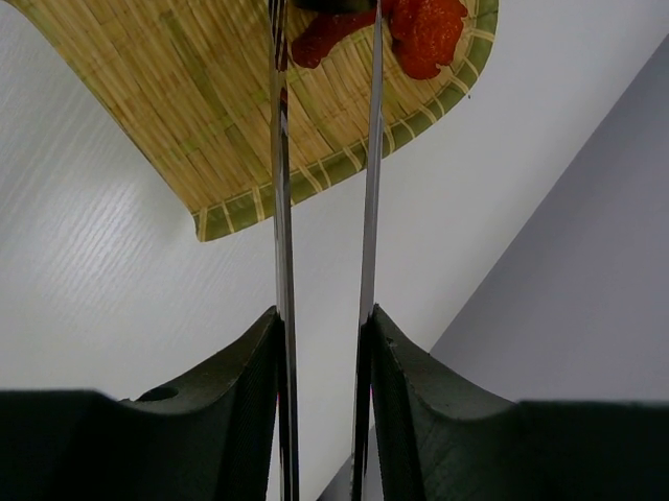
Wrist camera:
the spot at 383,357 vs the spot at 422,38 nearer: the spot at 383,357
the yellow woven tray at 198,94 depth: 18.5 centimetres
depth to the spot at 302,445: 36.9 centimetres
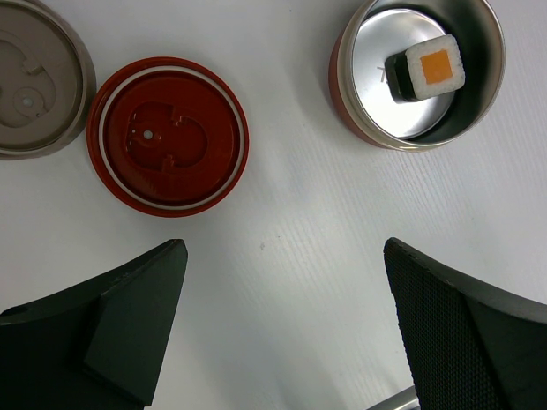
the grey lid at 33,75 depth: 25.1 centimetres
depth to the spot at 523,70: 28.6 centimetres
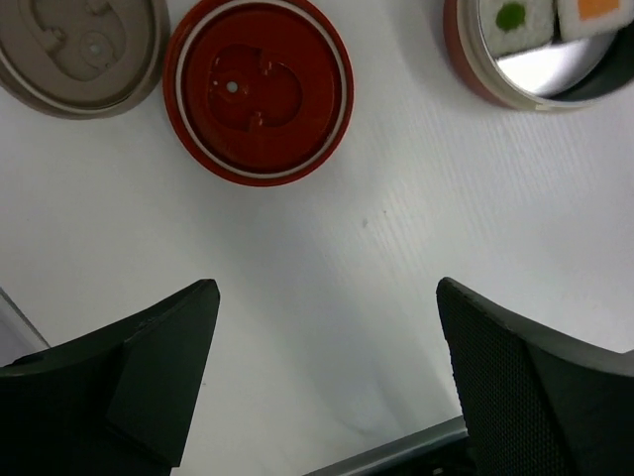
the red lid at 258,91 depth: 24.6 centimetres
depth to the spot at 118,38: 23.5 centimetres
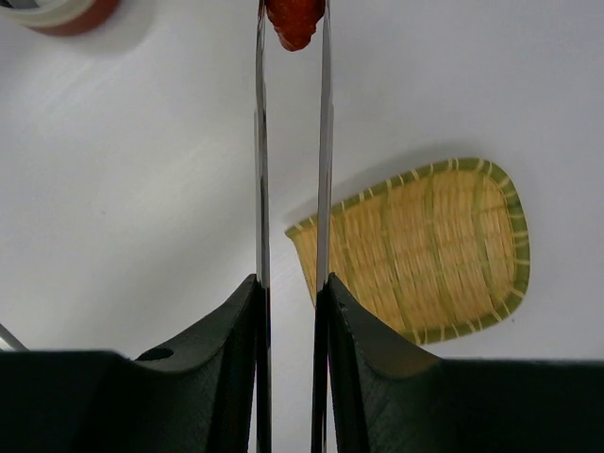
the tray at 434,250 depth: 36.2 centimetres
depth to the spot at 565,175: 36.0 centimetres
